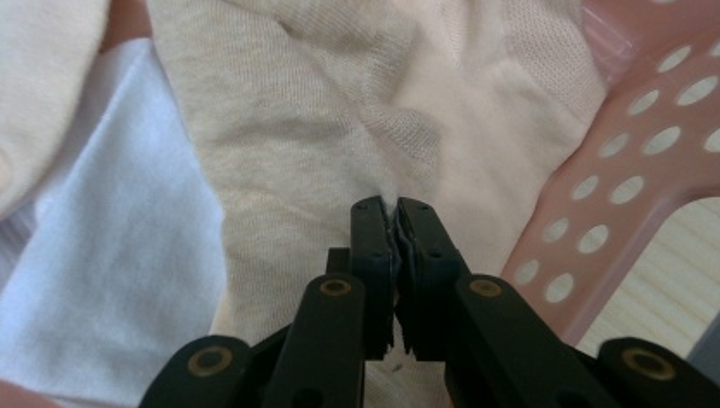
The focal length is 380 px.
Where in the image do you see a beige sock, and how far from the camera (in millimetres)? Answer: <337, 120>, 103 mm
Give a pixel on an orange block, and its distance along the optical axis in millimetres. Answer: not in view
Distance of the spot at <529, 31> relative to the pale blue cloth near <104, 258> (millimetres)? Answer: 138 mm
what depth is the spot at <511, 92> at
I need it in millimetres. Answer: 122 mm
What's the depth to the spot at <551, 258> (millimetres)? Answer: 107 mm
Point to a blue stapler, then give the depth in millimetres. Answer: not found
